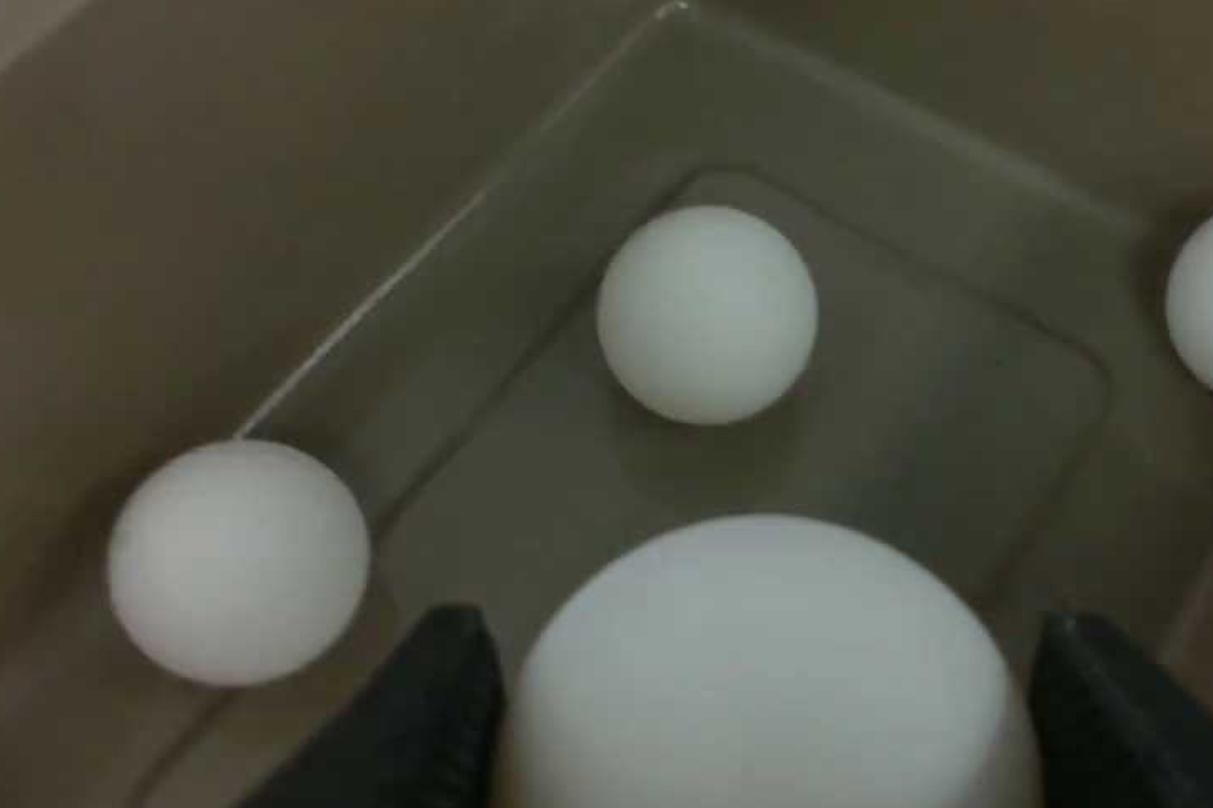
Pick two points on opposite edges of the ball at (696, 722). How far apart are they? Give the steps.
True size: about 3.7 cm
Endpoints: (506, 722), (1029, 722)
Apparent size = 1029 - 506 = 523 px
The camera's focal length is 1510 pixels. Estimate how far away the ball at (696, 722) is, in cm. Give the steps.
Distance = focal length * true size / apparent size = 1510 * 3.7 / 523 = 10.7 cm
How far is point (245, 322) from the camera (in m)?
0.271
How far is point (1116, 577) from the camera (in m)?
0.273
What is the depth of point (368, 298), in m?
0.294
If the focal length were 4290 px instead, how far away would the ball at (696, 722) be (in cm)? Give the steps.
Distance = focal length * true size / apparent size = 4290 * 3.7 / 523 = 30.3 cm
